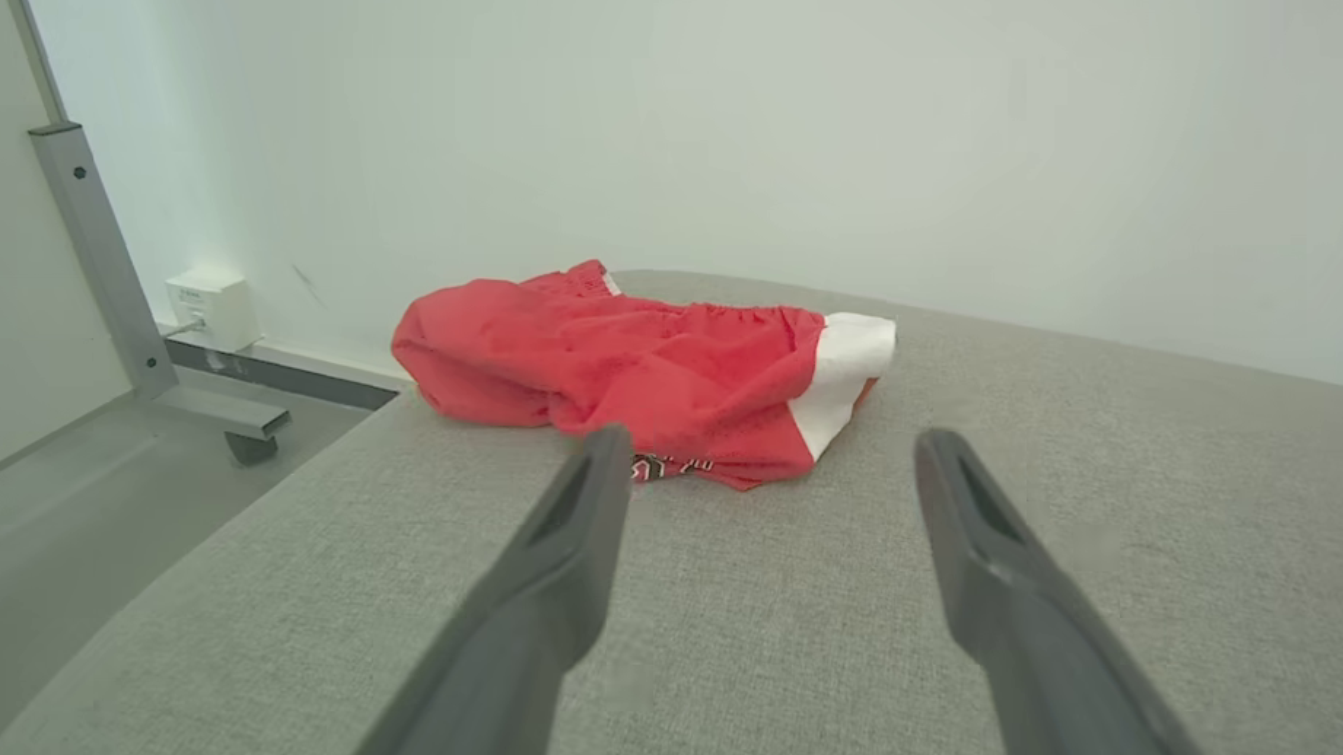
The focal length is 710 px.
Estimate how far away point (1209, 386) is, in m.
0.413
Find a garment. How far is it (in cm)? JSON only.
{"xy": [729, 386], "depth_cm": 29.7}
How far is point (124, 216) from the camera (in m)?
0.821
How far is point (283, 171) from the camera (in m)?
0.805
